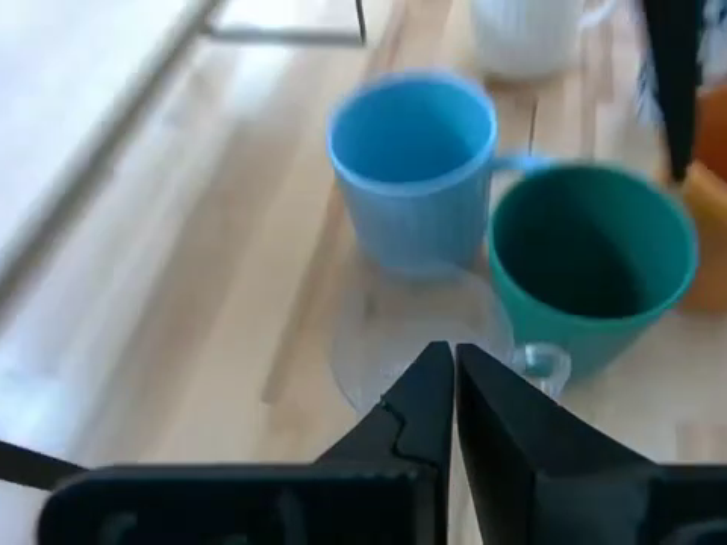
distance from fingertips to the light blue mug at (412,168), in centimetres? 25.1 cm
